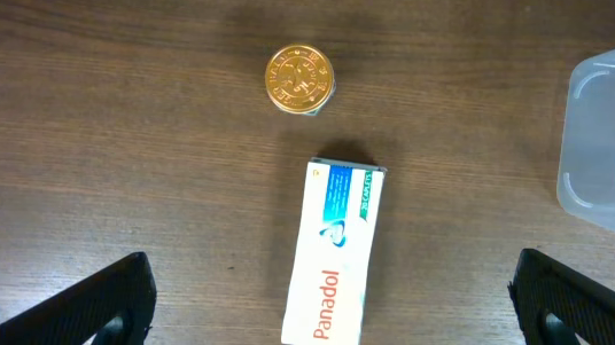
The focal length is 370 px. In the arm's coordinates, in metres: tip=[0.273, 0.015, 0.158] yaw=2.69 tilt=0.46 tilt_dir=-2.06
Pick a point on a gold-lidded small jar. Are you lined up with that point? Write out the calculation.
Gold-lidded small jar: at (300, 78)
Spot straight below the gripper: (332, 196)
Offset right in the picture ≈ -0.019 m
Offset up in the picture ≈ 0.070 m
Picture right, in the arm's axes = (cos(yaw), sin(yaw)) = (cos(2.69), sin(2.69)) = (-0.900, 0.436)
Picture up, in the arm's axes = (-sin(yaw), cos(yaw)) = (-0.436, -0.900)
Move = offset right · picture right + offset up · picture up = -0.019 · (-0.900, 0.436) + 0.070 · (-0.436, -0.900) = (-0.013, -0.071) m
Target = tip + move = (0.273, 0.015) + (-0.013, -0.071) = (0.260, -0.056) m
Distance to move = √((-0.013)² + (-0.071)²) = 0.072 m
Lined up (within 0.02 m)? 0.072 ≥ 0.02, so no
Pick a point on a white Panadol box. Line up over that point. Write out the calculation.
White Panadol box: at (336, 253)
Spot straight below the gripper: (332, 196)
Offset right in the picture ≈ 0.003 m
Offset up in the picture ≈ -0.035 m
Picture right, in the arm's axes = (cos(yaw), sin(yaw)) = (cos(2.69), sin(2.69)) = (-0.900, 0.436)
Picture up, in the arm's axes = (-sin(yaw), cos(yaw)) = (-0.436, -0.900)
Move = offset right · picture right + offset up · picture up = 0.003 · (-0.900, 0.436) + (-0.035) · (-0.436, -0.900) = (0.013, 0.033) m
Target = tip + move = (0.273, 0.015) + (0.013, 0.033) = (0.286, 0.048) m
Distance to move = √(0.013² + 0.033²) = 0.035 m
Lined up before moving (within 0.02 m)? 0.035 ≥ 0.02, so no
